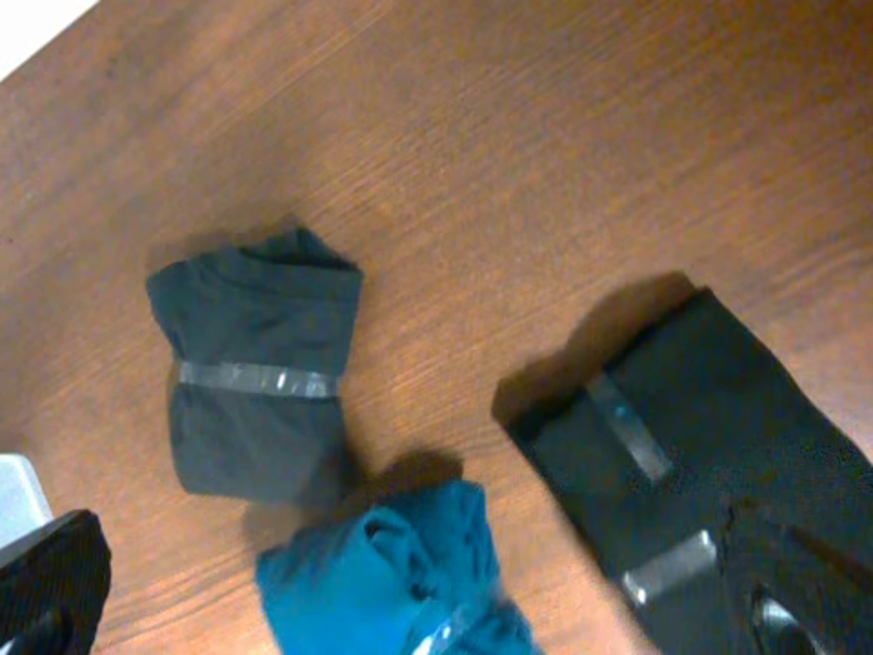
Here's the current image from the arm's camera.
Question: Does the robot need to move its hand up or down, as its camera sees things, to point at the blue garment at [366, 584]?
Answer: Down

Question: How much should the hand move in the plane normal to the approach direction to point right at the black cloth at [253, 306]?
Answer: Left 8.1 cm, then down 6.4 cm

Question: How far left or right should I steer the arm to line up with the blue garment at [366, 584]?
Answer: Left 1.1 cm

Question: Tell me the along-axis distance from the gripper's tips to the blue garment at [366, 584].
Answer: 13.6 cm

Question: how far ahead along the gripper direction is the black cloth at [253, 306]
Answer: 25.0 cm

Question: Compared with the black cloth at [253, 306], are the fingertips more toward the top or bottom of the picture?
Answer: Bottom

